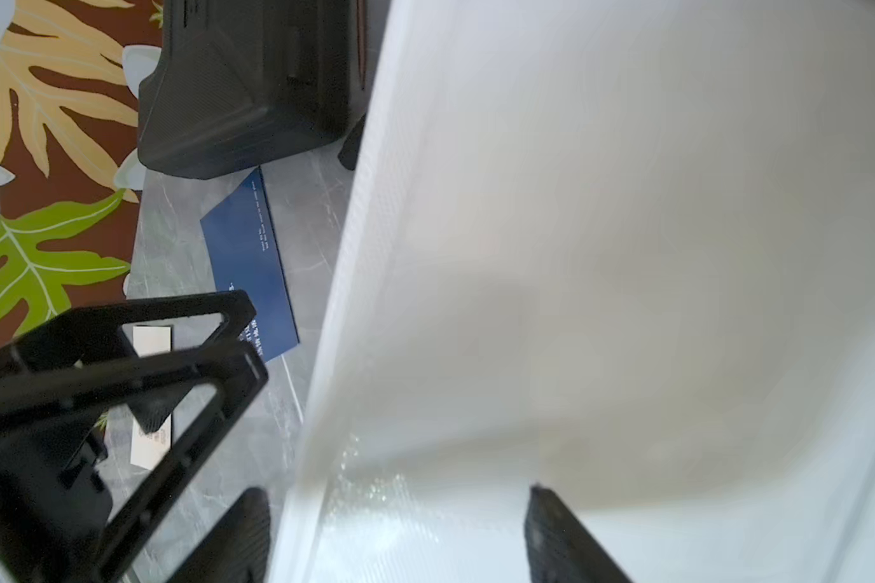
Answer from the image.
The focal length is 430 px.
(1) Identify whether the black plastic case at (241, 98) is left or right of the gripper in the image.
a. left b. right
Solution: a.
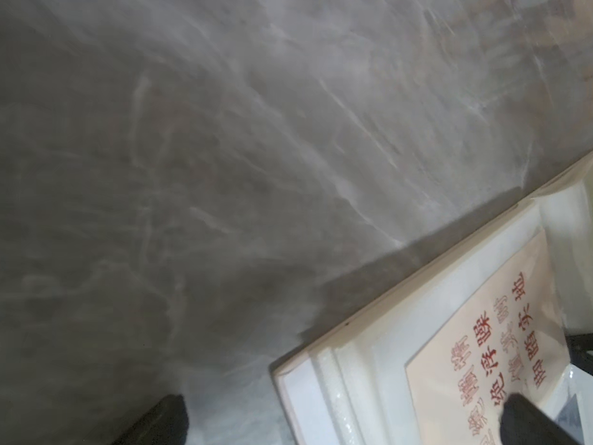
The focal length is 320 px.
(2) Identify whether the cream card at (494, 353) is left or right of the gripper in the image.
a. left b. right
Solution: b.
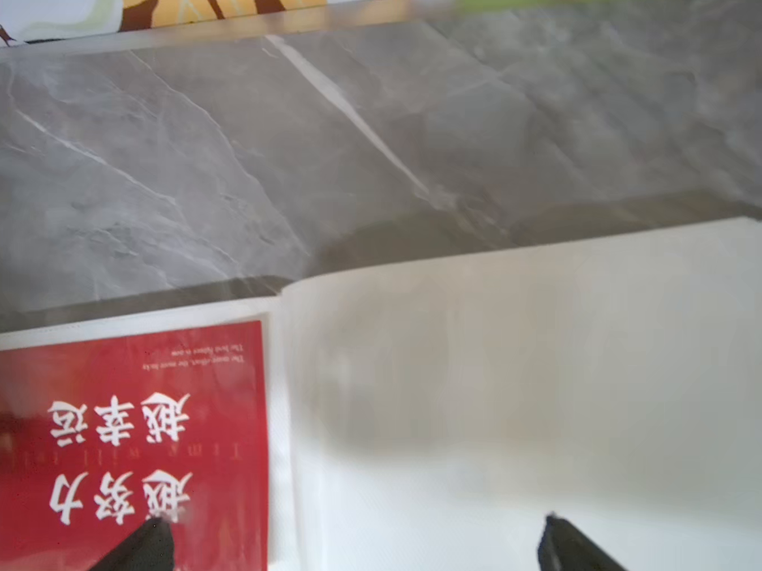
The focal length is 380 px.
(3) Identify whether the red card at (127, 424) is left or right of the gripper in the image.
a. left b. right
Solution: a.
